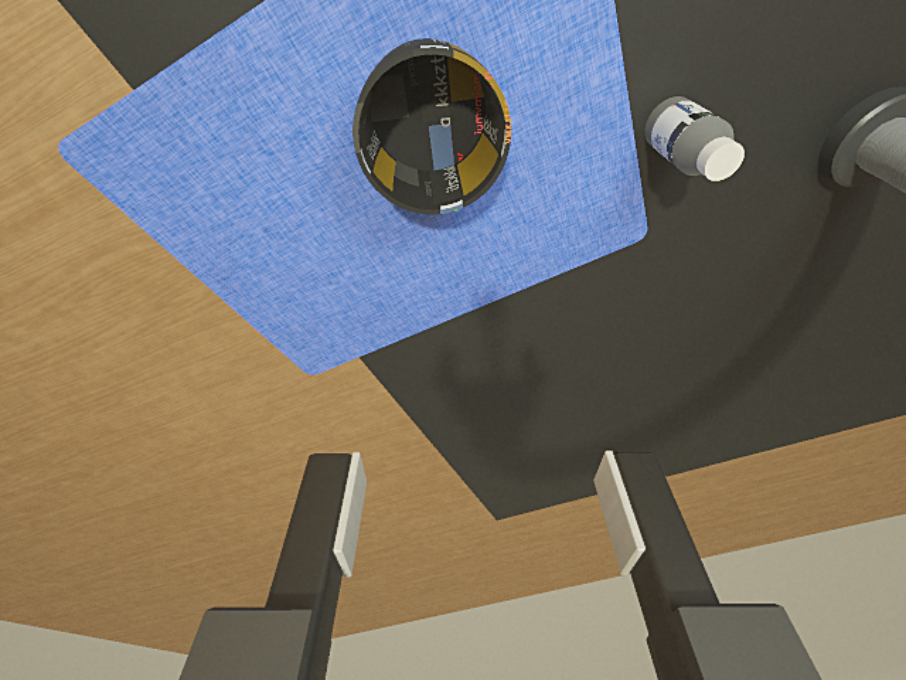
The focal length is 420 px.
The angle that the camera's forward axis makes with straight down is 44°.
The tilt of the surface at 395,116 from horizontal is 0°.
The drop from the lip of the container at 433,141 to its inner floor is 7.0 cm.
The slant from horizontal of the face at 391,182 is 86°.
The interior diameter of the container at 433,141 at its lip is 11.3 cm.
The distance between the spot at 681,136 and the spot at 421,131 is 22.4 cm.
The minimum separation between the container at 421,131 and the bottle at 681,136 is 14.7 cm.
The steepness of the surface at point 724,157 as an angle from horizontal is 0°.
